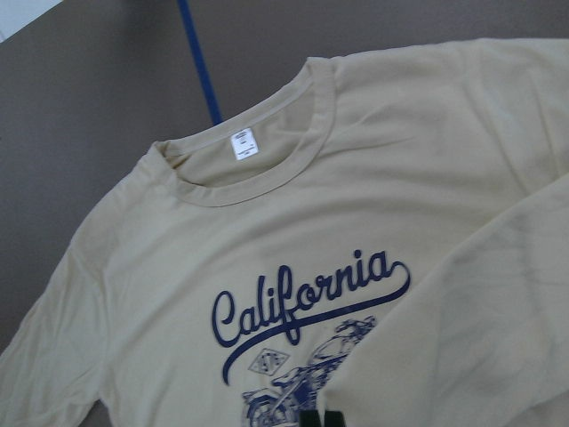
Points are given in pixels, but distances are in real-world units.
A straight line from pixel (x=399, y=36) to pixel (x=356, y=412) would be 27.7 centimetres long.
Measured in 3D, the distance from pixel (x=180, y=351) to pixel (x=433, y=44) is 33.4 centimetres.
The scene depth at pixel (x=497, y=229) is 26.0 centimetres.
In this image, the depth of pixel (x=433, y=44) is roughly 31.6 centimetres.
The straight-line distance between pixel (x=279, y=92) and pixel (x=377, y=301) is 19.5 centimetres.
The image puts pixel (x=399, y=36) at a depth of 32.8 centimetres.
